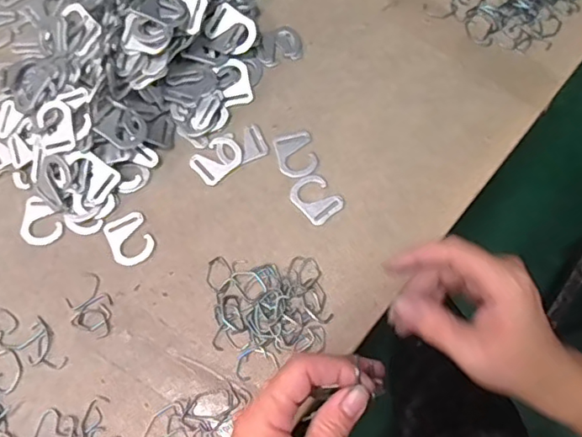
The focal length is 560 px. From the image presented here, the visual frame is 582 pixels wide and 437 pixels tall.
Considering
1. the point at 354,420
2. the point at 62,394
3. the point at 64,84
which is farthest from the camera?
the point at 64,84

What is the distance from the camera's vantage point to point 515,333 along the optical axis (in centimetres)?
31.5

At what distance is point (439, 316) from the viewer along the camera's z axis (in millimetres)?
325

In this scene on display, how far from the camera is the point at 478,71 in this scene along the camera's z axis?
0.536m

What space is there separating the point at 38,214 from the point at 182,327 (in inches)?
6.38

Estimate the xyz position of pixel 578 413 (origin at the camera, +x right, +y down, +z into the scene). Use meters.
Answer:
(0.175, 0.119, 0.339)

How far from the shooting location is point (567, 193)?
1441 millimetres

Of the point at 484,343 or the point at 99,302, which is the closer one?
the point at 484,343

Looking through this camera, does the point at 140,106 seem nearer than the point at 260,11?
Yes

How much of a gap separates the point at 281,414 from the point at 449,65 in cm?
38.6

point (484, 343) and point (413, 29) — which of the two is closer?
point (484, 343)

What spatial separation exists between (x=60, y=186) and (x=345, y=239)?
0.808ft

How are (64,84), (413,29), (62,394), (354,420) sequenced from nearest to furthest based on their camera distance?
(354,420), (62,394), (64,84), (413,29)

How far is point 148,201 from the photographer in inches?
19.44

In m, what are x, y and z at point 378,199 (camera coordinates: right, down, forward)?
(0.077, -0.017, 0.492)

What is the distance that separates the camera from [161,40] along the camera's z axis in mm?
470

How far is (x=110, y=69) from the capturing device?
0.473 metres

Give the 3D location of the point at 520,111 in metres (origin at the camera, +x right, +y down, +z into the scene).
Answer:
(0.214, -0.100, 0.519)

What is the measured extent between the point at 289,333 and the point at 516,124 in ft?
0.930

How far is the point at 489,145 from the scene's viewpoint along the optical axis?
0.509 m

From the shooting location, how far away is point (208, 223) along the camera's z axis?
19.12 inches

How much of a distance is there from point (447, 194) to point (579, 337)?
996 mm

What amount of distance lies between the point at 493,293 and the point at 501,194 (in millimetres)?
1207
